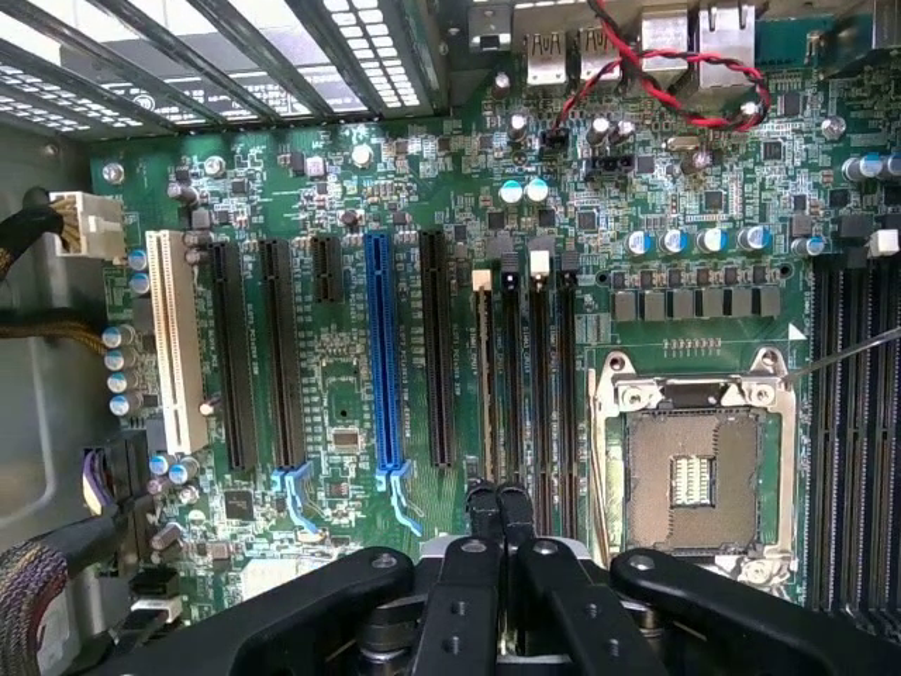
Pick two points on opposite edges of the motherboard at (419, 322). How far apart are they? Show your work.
True size ≈ 27.0 cm
Opposite edges: (119, 332), (830, 310)
Apparent size = √((830 − 119)² + (332 − 310)²) = 711 px
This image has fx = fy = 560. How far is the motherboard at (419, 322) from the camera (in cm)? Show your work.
Distance from the camera = focal length × true size / apparent size = 560 × 27.0 / 711 = 21.3 cm
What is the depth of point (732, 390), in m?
0.21
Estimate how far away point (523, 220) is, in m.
0.21
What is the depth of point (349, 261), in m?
0.21
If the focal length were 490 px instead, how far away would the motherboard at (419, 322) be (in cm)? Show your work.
Distance from the camera = focal length × true size / apparent size = 490 × 27.0 / 711 = 18.6 cm
